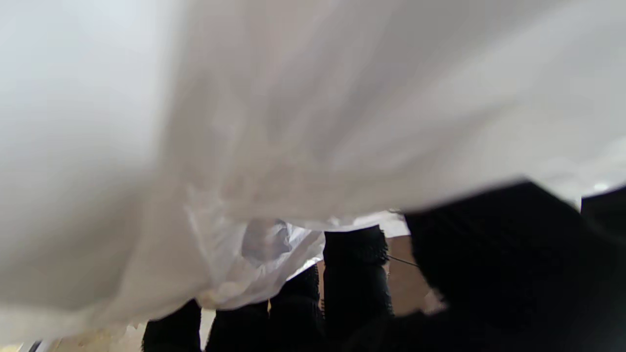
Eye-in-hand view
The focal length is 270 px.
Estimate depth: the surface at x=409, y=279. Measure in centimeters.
Close to 56.7 cm.

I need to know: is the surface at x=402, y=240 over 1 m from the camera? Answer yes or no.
no

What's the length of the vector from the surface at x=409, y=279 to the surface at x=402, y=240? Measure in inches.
3.3 in or so.

